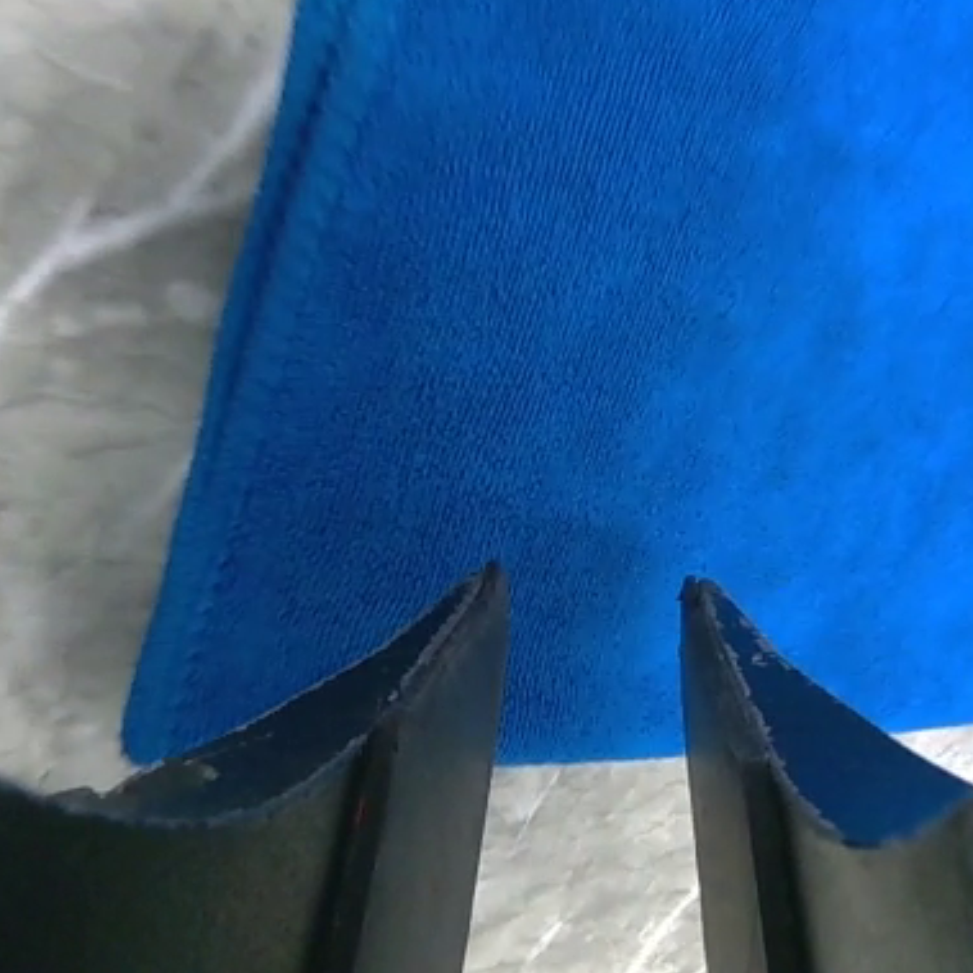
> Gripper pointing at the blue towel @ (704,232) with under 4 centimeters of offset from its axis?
yes
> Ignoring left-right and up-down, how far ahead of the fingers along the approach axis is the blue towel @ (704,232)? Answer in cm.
That'd be 5.8 centimeters.
